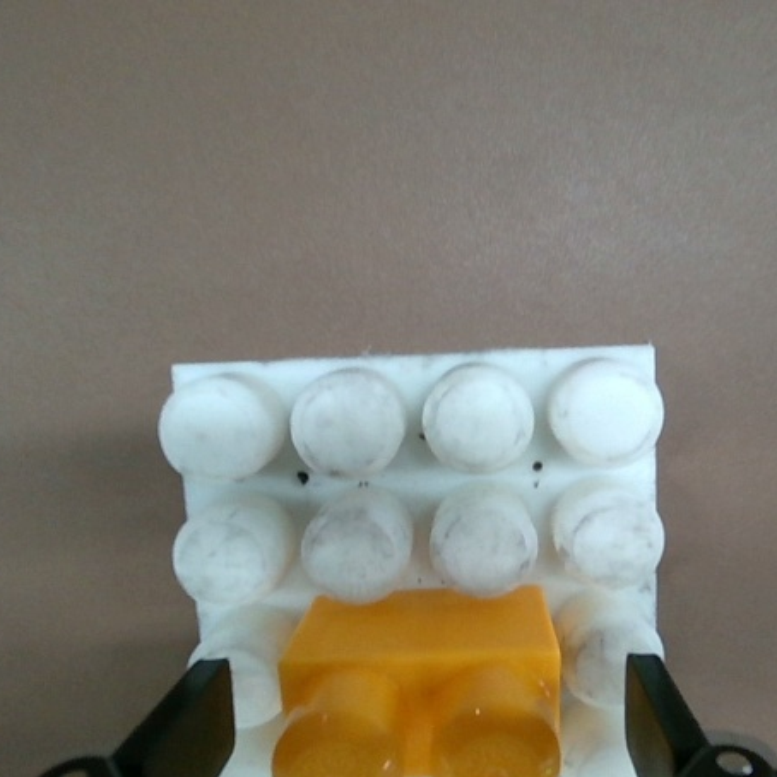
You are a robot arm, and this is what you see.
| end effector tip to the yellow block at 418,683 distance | 2.1 centimeters |
